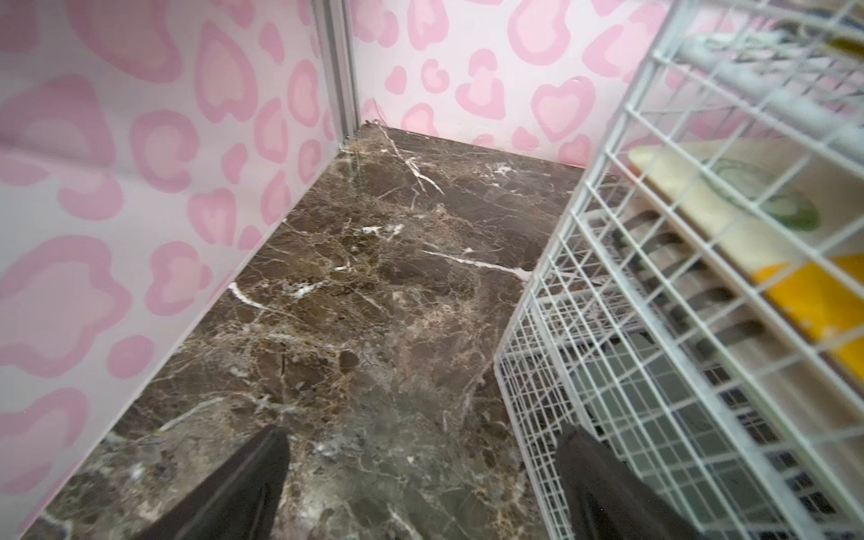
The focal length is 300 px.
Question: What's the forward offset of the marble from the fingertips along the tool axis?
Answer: About 13.4 centimetres

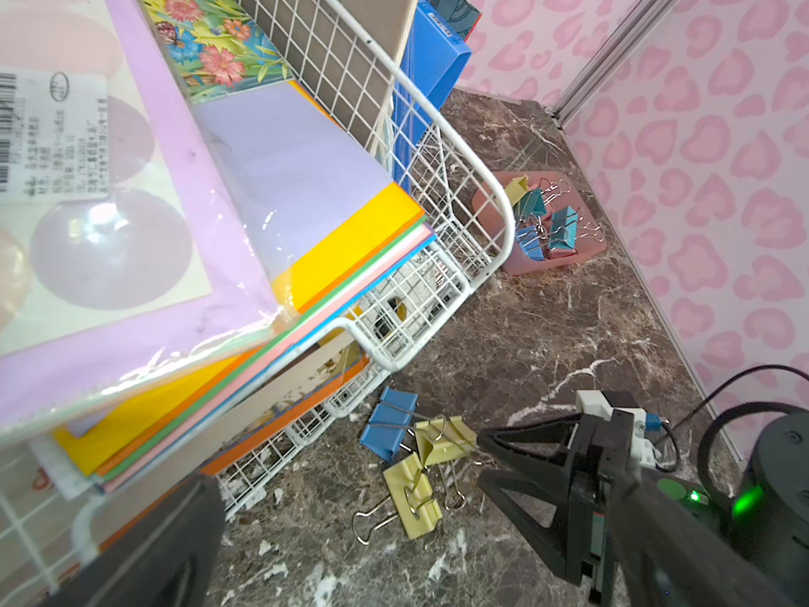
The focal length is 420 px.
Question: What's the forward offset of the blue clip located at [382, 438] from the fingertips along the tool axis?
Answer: About 18.2 centimetres

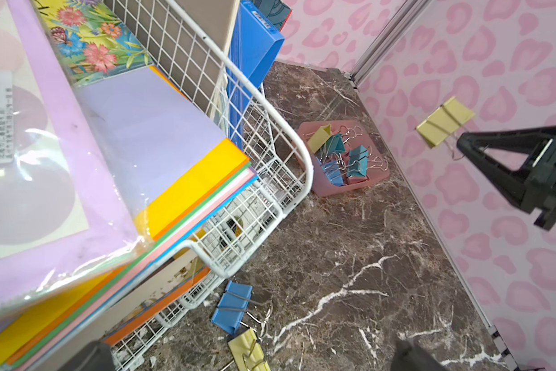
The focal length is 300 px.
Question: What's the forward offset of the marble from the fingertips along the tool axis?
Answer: About 30.1 centimetres

